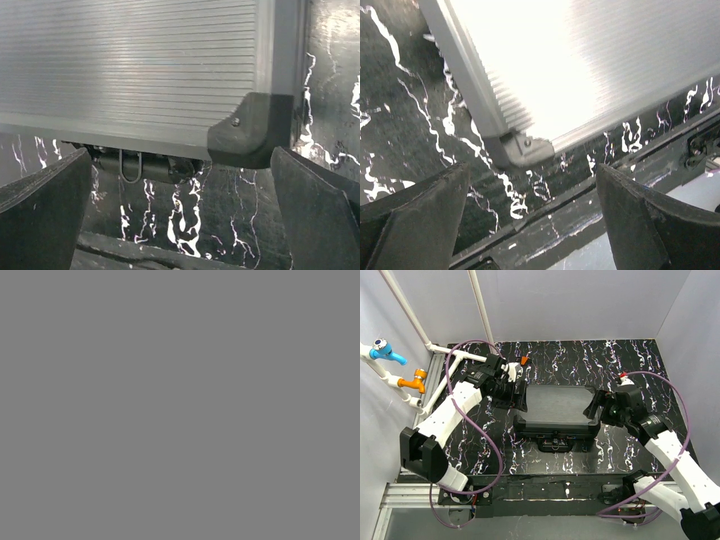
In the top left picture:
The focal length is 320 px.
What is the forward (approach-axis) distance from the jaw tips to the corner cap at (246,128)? The axial distance from the jaws to the corner cap at (246,128) is 38mm.
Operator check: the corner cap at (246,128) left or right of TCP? With respect to the fingers, the corner cap at (246,128) is located on the right.
